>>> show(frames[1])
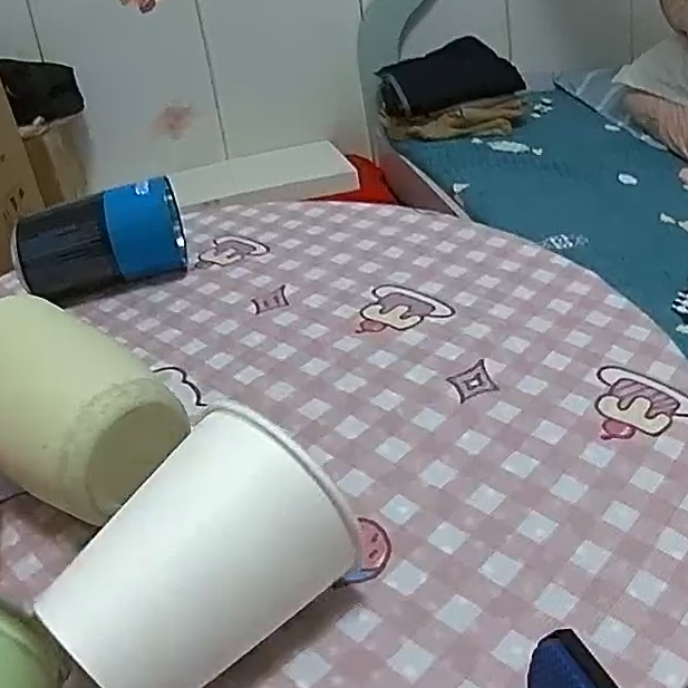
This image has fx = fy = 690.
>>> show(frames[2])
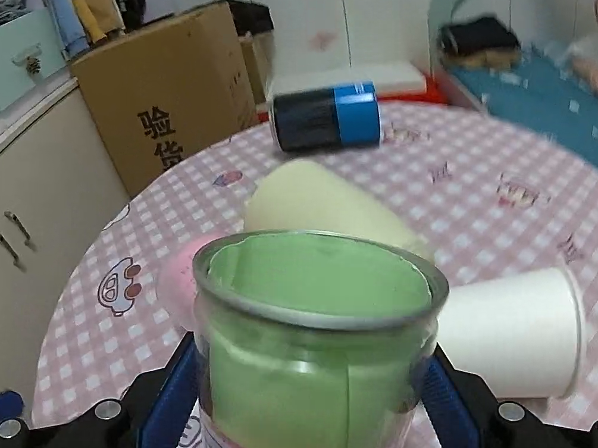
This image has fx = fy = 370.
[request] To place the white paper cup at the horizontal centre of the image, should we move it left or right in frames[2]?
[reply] left
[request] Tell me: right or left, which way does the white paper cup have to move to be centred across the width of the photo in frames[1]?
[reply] right
